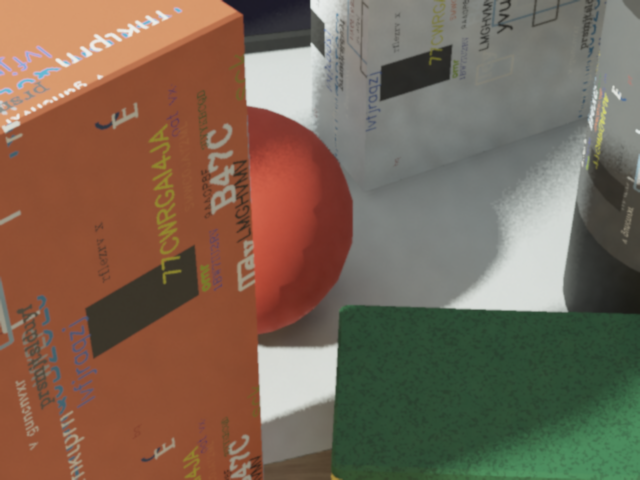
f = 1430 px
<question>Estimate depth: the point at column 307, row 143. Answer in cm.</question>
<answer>About 43.0 centimeters.</answer>
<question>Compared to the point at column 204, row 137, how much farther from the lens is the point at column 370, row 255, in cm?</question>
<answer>The point at column 370, row 255 sits 18.9 centimeters further back.</answer>
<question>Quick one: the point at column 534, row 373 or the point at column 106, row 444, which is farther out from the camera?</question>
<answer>That's the point at column 534, row 373.</answer>
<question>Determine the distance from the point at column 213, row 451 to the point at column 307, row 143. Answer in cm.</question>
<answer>About 11.1 centimeters, straight-line.</answer>
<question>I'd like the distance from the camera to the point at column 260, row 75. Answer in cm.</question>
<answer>Maybe 55.8 centimeters.</answer>
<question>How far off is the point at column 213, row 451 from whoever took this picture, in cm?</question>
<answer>About 36.0 centimeters.</answer>
